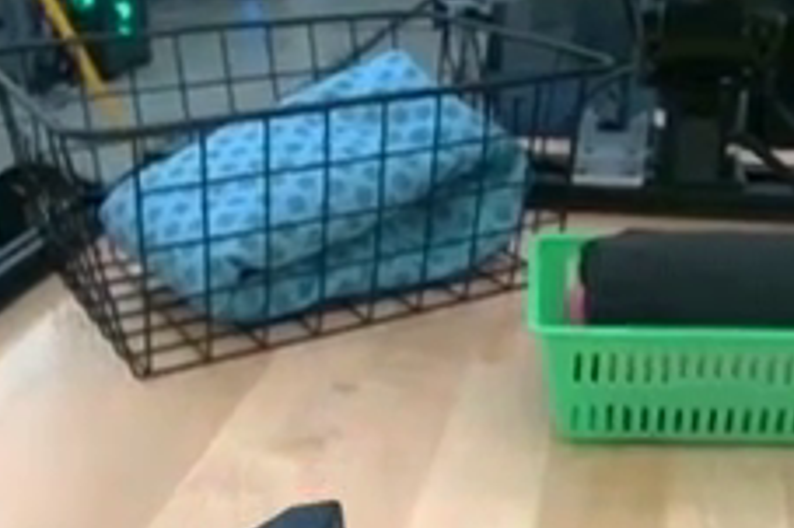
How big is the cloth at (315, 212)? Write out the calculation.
True span ≈ 19.8 cm
Endpoints: (165, 283), (497, 127)
Span in the image = √((497 − 165)² + (283 − 127)²) = 367 px
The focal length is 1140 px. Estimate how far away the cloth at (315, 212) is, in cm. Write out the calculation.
Depth = focal length × true span ÷ span in the image = 1140 × 19.8 ÷ 367 = 61.5 cm
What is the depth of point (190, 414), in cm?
50.7
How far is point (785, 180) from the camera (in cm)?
76.7
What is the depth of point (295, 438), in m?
0.489
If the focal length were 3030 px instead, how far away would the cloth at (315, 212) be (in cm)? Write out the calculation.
Depth = focal length × true span ÷ span in the image = 3030 × 19.8 ÷ 367 = 163.5 cm
